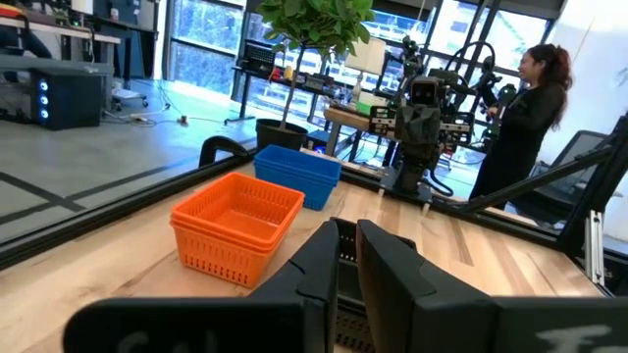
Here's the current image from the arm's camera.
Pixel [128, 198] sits 433 millimeters from the camera.
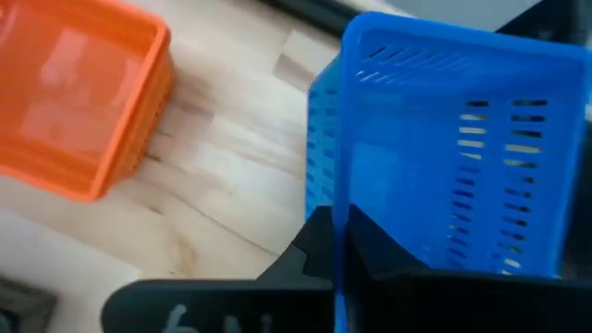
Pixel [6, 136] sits 218 millimeters from the camera.
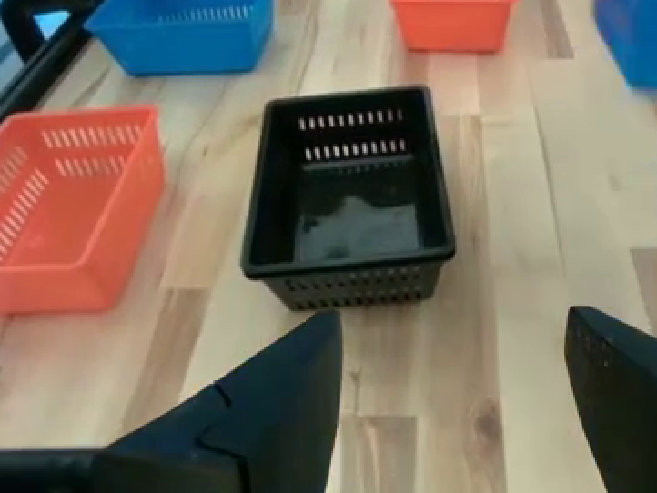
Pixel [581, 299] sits 334 millimeters from the camera.
